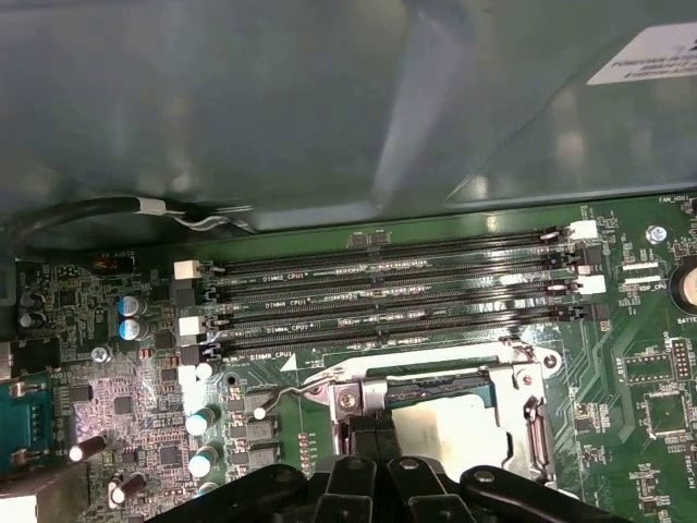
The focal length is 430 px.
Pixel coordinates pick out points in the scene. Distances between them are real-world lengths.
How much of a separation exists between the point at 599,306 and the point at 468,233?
54 mm

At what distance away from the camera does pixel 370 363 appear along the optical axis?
6.66 inches

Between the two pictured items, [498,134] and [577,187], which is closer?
[498,134]

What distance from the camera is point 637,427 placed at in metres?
0.171

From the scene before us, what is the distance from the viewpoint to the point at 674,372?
0.173 m

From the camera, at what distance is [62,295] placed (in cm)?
17.0

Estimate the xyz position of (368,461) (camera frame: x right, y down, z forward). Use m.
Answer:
(0.006, 0.052, 0.116)

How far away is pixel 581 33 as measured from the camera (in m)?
0.060

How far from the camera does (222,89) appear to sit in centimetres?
7.2

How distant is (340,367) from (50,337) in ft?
0.376

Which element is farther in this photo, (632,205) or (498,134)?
(632,205)

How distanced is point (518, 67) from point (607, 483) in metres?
0.172

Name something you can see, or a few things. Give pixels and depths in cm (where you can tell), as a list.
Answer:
- thin wire locking lever [261,412]
- capacitors [202,420]: 16.0 cm

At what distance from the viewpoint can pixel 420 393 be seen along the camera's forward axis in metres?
0.164

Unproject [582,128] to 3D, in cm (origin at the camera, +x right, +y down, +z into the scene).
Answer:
(5.4, -3.2, 9.8)

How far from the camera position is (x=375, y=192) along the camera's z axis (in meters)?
0.143
